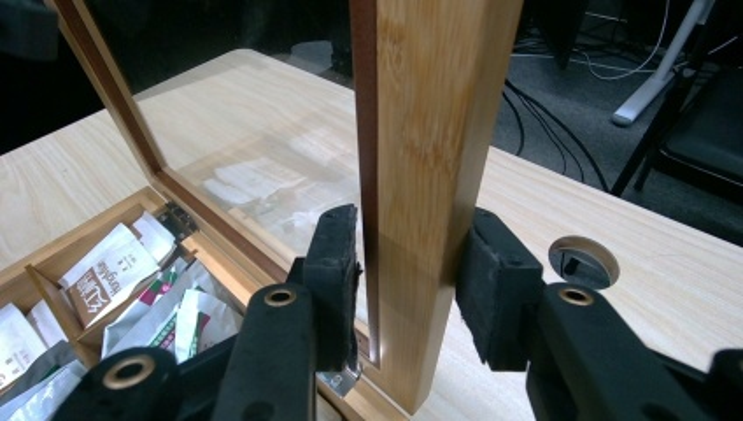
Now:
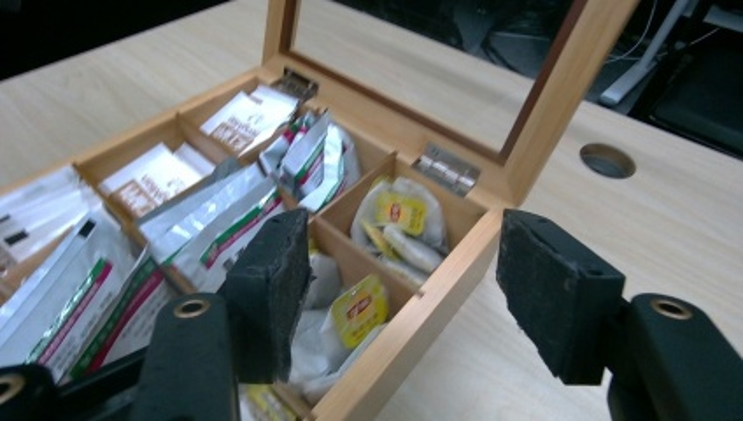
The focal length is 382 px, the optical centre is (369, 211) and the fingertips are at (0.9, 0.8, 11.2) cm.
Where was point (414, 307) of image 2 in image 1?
out of view
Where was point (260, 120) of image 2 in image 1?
[131, 264]
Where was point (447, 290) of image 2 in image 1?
out of view
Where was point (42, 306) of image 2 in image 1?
out of view
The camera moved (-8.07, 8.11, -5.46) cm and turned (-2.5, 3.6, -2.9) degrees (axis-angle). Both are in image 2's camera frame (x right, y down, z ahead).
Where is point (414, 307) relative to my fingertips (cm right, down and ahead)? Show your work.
In image 1: out of view, so can't triangulate
Estimated depth ≈ 17.2 cm
Right of the camera = (x - centre x) × depth / focal length = (414 - 369) × 17.2 / 382 = 2.0 cm
Down from the camera = (y - centre y) × depth / focal length = (307 - 211) × 17.2 / 382 = 4.3 cm
Offset = (right, down, depth) - fingertips = (2.0, 4.3, 17.2) - (0.9, 0.8, 11.2) = (1.1, 3.5, 6.0) cm
Is that point where the fingertips would close? no
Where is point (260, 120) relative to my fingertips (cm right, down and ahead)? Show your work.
In image 1: (131, 264)
Lens distortion: small
Without the rotation = (131, 264) rotated by (2.5, -3.6, 2.9) degrees = (95, 236)
Shift in x = 95 - 260 = -165 px
Pixels from centre = 95 - 369 = -274 px
Depth = (focal length × move right - pixels from centre × move ahead) / shift = (382 × (-8.07) - (-274) × (-5.46)) / (-165) = (-3082.74 - 1496.04) / (-165) = -4578.78 / (-165) = 27.8 cm
Right of the camera = (x - centre x) × depth / focal length = (260 - 369) × 27.8 / 382 = -7.9 cm
Down from the camera = (y - centre y) × depth / focal length = (120 - 211) × 27.8 / 382 = -6.6 cm
Offset = (right, down, depth) - fingertips = (-7.9, -6.6, 27.8) - (0.9, 0.8, 11.2) = (-8.8, -7.4, 16.6) cm
Is that point where the fingertips would close? no
